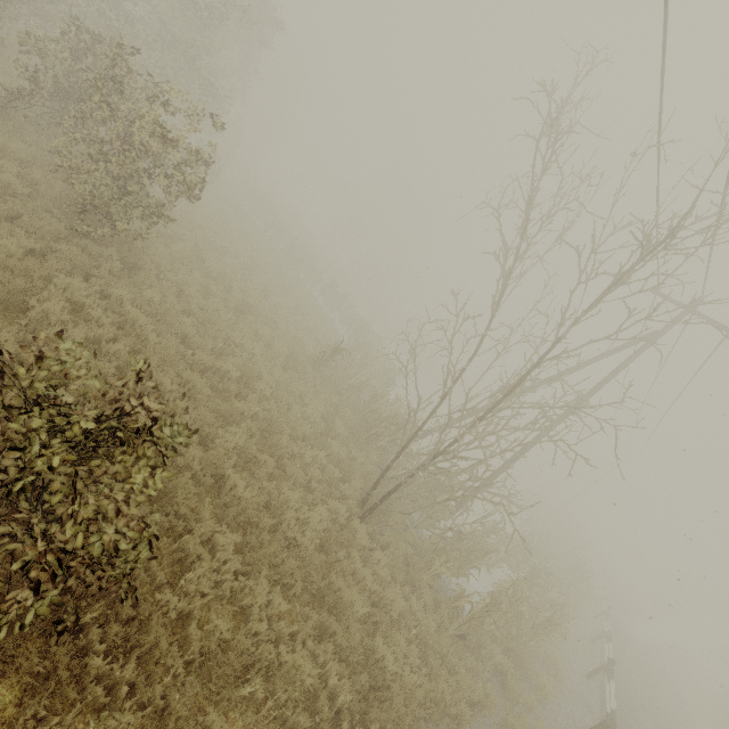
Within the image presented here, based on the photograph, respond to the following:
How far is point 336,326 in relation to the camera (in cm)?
2591

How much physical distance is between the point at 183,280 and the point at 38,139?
5.62m

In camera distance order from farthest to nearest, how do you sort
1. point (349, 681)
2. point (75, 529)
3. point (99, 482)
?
point (349, 681)
point (99, 482)
point (75, 529)

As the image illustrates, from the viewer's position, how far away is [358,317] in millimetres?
26781

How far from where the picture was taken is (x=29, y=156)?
8867 mm

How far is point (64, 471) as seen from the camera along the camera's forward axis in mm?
3109

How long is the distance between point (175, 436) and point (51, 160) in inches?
411

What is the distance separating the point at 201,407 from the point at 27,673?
15.3ft

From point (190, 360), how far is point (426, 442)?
1745 centimetres

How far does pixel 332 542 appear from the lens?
7770 mm

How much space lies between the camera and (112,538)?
3.12m

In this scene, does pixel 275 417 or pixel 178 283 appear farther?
pixel 178 283

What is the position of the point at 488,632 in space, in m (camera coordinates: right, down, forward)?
(3.19, 6.92, 9.41)

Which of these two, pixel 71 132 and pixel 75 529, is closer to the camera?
pixel 75 529

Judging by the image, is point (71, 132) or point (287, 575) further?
point (71, 132)

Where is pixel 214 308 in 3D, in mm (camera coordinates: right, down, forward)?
(-4578, -1723, 11141)

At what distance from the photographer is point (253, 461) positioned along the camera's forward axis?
780 cm

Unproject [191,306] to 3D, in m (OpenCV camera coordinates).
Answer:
(-4.95, -1.65, 10.45)

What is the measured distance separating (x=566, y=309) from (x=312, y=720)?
29.2 feet

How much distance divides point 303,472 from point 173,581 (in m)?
3.66

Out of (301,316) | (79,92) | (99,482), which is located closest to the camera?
(99,482)

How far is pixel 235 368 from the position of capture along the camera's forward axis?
9.03 m
